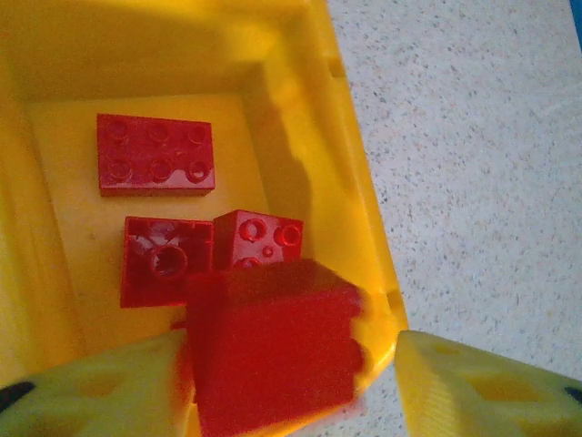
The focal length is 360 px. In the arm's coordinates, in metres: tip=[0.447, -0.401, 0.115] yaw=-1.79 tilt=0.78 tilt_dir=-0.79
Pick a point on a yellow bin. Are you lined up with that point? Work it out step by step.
Yellow bin: at (349, 196)
Spot straight below the gripper: (295, 348)
Offset right in the picture ~ 0.032 m
Offset up in the picture ~ 0.048 m
Picture right, in the arm's axes = (cos(yaw), sin(yaw)) = (cos(-1.79), sin(-1.79)) = (-0.217, -0.976)
Picture up, in the arm's axes = (-sin(yaw), cos(yaw)) = (0.976, -0.217)
Move = offset right * picture right + offset up * picture up = 0.032 * (-0.217, -0.976) + 0.048 * (0.976, -0.217) = (0.040, -0.042) m
Target = tip + move = (0.447, -0.401) + (0.040, -0.042) = (0.487, -0.443) m
Length of the move = sqrt(0.040**2 + (-0.042)**2) = 0.058 m
Lined up (within 0.02 m)? 0.058 >= 0.02, so no
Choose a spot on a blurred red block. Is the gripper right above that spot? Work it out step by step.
Blurred red block: at (273, 356)
Spot straight below the gripper: (295, 348)
Offset right in the picture ~ -0.013 m
Offset up in the picture ~ 0.001 m
Picture right, in the arm's axes = (cos(yaw), sin(yaw)) = (cos(-1.79), sin(-1.79)) = (-0.217, -0.976)
Picture up, in the arm's axes = (-sin(yaw), cos(yaw)) = (0.976, -0.217)
Move = offset right * picture right + offset up * picture up = -0.013 * (-0.217, -0.976) + 0.001 * (0.976, -0.217) = (0.004, 0.012) m
Target = tip + move = (0.447, -0.401) + (0.004, 0.012) = (0.451, -0.389) m
Length of the move = sqrt(0.004**2 + 0.012**2) = 0.013 m
Lined up (within 0.02 m)? 0.013 < 0.02, so yes
